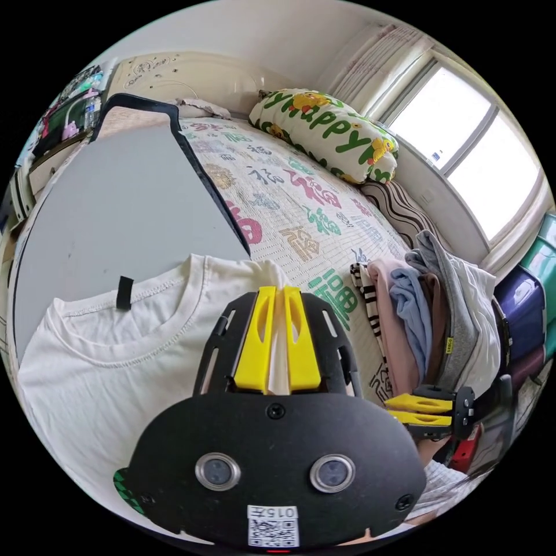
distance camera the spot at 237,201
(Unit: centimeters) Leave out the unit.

27.4

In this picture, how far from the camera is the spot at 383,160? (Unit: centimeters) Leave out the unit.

59.9

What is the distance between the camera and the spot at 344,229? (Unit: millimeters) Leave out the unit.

389

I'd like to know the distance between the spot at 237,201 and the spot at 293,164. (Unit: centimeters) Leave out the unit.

42.3

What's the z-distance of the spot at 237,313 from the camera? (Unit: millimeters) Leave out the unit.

94

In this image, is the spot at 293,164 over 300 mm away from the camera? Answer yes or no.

yes

